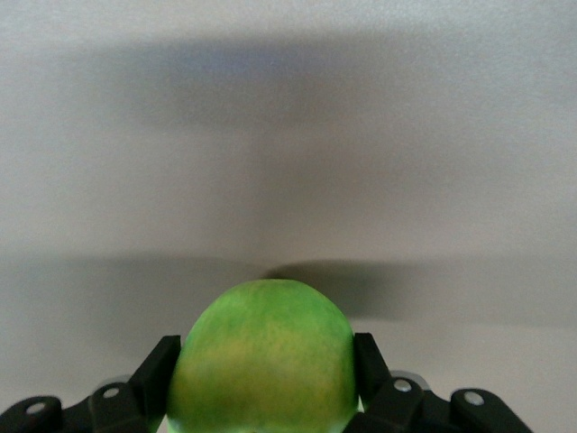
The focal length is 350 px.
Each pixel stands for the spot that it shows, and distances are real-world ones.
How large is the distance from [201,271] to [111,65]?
10.1 cm

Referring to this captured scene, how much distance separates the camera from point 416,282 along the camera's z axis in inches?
6.46

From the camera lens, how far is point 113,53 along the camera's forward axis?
13.2 centimetres

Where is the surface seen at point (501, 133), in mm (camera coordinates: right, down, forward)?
(77, -31, 126)

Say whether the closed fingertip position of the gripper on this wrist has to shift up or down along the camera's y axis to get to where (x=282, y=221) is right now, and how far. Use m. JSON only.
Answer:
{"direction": "up", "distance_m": 0.058}

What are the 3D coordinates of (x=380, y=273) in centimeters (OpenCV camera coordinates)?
(4.3, 2.6, 16.4)

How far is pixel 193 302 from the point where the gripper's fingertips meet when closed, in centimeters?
5.3

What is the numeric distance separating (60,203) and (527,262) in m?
0.22

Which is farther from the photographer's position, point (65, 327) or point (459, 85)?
point (65, 327)

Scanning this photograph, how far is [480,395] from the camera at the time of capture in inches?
3.92

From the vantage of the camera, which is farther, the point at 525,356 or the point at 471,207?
the point at 525,356

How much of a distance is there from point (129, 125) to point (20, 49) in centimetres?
4.9

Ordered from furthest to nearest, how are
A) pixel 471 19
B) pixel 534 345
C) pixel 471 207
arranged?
pixel 534 345
pixel 471 207
pixel 471 19

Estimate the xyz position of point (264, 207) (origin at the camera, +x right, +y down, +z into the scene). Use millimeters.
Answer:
(-12, -4, 156)

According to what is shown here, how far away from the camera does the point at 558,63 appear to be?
0.11 metres

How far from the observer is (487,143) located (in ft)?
0.42

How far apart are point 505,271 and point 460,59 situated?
3.69 inches

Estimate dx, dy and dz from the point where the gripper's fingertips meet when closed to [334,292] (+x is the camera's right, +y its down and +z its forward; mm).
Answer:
(32, -22, 10)

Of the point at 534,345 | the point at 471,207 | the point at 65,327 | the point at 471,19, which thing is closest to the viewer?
the point at 471,19

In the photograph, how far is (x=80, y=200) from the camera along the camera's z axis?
17.0 centimetres

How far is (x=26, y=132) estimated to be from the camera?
0.15 m

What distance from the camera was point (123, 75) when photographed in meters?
0.14

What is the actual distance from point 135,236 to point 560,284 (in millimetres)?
200

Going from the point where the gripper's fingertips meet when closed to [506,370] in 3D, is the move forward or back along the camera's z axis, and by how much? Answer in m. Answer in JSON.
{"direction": "forward", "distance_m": 0.019}

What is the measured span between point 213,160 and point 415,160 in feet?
0.27

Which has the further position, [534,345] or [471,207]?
[534,345]

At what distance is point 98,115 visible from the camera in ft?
0.48
